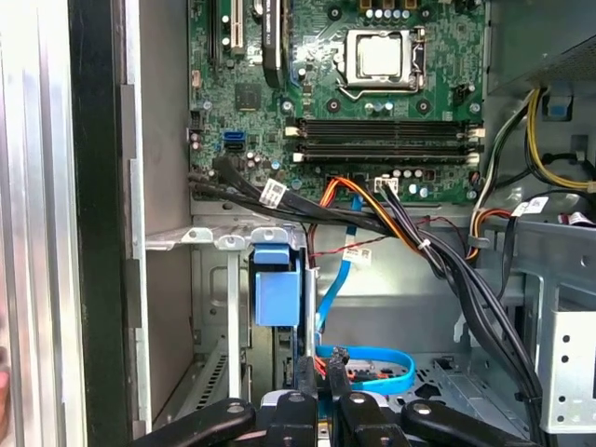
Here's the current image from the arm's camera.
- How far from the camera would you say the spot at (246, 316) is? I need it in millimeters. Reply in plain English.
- From the viewpoint of this photo, the spot at (246, 316) is 185 mm away.
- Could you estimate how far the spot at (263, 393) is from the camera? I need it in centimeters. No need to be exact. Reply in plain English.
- The estimated depth of the spot at (263, 393) from the camera is 19 cm.
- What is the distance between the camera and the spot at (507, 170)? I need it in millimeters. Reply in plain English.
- The z-distance from the camera to the spot at (507, 170) is 318 mm.
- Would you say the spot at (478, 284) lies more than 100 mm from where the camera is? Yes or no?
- Yes
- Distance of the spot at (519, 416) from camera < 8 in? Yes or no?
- No
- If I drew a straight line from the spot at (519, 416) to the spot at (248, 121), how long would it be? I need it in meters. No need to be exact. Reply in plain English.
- As the crow flies, the spot at (519, 416) to the spot at (248, 121) is 0.30 m.
